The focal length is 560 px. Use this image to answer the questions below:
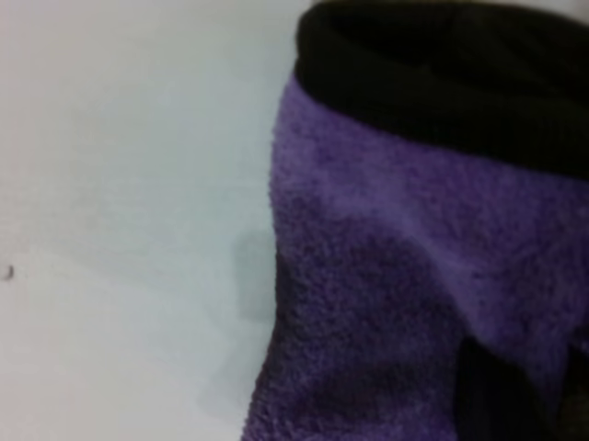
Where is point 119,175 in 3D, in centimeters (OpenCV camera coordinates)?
(-3.8, -1.1, 12.7)

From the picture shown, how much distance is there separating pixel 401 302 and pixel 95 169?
7.6cm

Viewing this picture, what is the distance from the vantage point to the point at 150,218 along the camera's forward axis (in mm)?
131

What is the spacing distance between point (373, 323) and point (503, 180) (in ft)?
0.142

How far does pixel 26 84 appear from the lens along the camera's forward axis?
119 mm

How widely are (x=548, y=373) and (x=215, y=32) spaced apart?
9.3 cm

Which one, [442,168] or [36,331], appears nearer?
[442,168]

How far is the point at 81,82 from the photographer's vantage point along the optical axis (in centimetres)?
11.7

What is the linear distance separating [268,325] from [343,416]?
1.11 inches

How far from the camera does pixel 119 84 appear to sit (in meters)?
0.117

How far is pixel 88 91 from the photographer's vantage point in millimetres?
118

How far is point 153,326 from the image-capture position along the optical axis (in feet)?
0.480

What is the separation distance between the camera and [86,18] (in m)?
0.112

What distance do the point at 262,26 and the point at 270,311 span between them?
6.7cm

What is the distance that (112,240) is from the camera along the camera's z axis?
135mm

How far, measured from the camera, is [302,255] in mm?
130

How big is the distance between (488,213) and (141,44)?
0.078 metres

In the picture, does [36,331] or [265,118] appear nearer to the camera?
[265,118]

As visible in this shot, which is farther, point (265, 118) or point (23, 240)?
point (23, 240)

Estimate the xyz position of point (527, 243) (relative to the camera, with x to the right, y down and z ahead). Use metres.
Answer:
(0.049, 0.004, 0.117)

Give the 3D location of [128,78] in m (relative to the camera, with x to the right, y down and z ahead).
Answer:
(-0.033, -0.030, 0.116)
